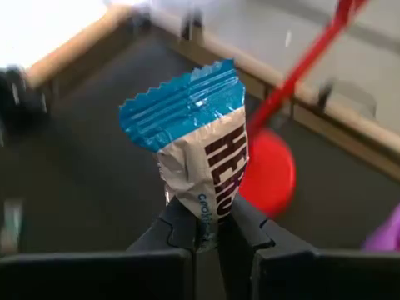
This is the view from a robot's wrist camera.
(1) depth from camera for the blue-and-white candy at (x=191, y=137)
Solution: 0.067 metres
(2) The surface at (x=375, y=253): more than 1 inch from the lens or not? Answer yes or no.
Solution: yes
